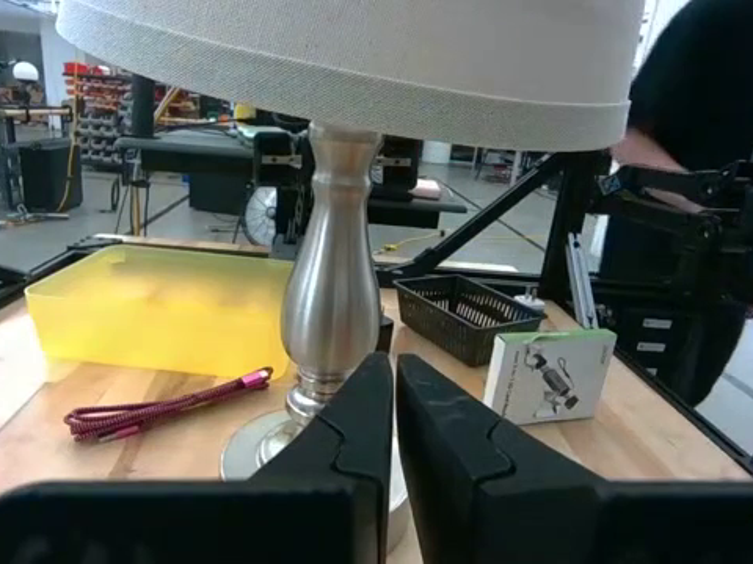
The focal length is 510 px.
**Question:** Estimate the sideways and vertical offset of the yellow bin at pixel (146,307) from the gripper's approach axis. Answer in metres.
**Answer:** Left 0.194 m, down 0.119 m.

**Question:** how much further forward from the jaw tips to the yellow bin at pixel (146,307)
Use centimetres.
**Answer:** 32.8 cm.

